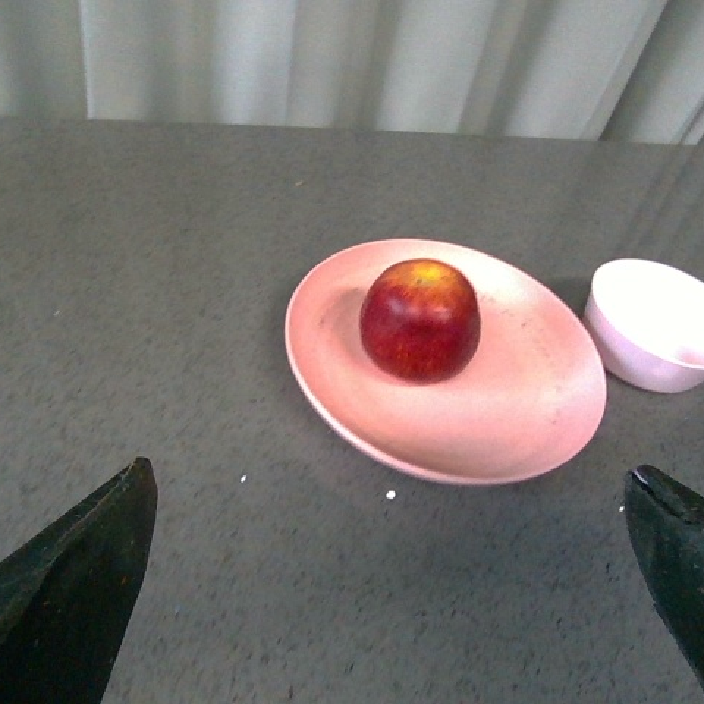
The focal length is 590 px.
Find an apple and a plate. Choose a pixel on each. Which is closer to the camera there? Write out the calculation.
Apple: pixel (418, 316), depth ~ 35.4 cm
Plate: pixel (524, 407), depth ~ 39.5 cm
Comparison: 35.4 < 39.5
Closer: apple
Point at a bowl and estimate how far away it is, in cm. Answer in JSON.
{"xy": [666, 333], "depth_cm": 46.8}
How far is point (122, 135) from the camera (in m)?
0.584
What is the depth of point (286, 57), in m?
0.591
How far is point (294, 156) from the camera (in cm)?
59.9
